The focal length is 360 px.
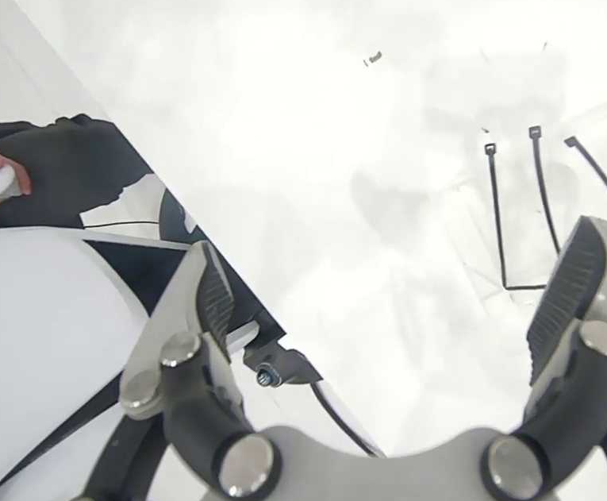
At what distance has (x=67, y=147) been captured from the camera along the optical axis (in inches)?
29.03

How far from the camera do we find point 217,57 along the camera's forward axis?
25.4cm

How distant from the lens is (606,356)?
0.062 metres

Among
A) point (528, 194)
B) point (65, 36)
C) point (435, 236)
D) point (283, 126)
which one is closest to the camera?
point (528, 194)

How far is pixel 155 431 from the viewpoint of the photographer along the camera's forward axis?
92 millimetres

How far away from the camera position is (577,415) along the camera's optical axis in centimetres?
5.9

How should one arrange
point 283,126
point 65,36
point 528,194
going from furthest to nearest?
point 65,36, point 283,126, point 528,194

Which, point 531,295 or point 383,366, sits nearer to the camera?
point 531,295

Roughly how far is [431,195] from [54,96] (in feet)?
6.062

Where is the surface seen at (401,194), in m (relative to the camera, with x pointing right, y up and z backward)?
(0.062, 0.035, -0.210)

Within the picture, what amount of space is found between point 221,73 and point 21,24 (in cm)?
181.2

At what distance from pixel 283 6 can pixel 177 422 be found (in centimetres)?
22.5

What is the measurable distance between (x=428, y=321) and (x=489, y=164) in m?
0.113

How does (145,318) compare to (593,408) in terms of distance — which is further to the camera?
(145,318)

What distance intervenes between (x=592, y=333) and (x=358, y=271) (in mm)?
187

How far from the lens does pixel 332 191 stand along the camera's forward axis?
239 mm

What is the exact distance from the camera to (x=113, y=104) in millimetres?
336

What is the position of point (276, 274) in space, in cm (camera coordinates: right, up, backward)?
(-1.7, -1.7, -29.8)

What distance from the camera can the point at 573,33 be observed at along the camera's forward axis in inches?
5.11

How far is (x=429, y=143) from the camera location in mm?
188

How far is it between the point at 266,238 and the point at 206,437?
0.725ft

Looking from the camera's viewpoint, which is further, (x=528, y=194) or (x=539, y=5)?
(x=528, y=194)

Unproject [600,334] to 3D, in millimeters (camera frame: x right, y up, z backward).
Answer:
(62, -18, -63)
